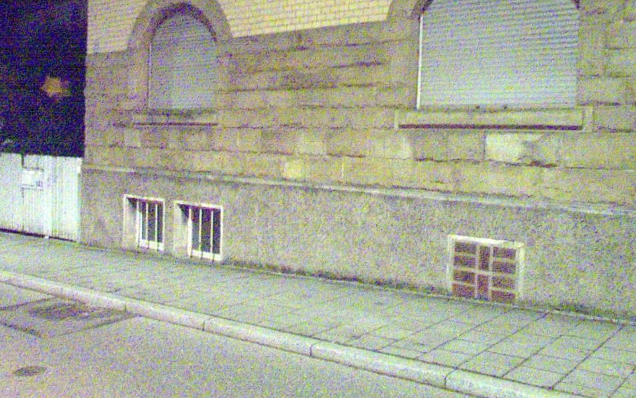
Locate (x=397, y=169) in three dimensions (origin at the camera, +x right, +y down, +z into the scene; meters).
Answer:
(0.83, -0.31, 7.11)

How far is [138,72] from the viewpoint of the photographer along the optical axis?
388 inches

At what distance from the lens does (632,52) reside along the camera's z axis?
18.7 feet

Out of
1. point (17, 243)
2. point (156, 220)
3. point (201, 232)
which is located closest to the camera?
point (201, 232)

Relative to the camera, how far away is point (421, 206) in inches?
273

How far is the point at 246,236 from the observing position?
8462 millimetres

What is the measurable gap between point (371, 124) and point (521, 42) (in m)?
1.74

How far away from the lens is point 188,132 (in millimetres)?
9164

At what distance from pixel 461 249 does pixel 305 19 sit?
318 centimetres

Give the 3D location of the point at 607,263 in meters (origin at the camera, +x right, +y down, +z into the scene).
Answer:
(2.42, 0.52, 5.84)

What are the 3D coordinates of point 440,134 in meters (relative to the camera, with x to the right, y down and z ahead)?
(1.23, -0.63, 6.78)

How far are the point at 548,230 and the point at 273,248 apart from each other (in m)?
3.35

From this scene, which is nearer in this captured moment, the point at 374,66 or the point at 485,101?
the point at 485,101

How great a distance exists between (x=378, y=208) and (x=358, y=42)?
1786 millimetres

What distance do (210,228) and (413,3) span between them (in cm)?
452

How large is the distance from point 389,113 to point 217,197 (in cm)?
278

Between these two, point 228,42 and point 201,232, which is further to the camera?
point 201,232

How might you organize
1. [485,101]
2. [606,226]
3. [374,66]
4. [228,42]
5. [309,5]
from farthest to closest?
[228,42] → [309,5] → [374,66] → [485,101] → [606,226]

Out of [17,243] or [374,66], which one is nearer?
[374,66]

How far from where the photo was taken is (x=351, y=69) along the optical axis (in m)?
7.40

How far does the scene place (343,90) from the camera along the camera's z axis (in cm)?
750

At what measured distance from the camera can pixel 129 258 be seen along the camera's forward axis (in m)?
9.50

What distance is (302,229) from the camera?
790 cm
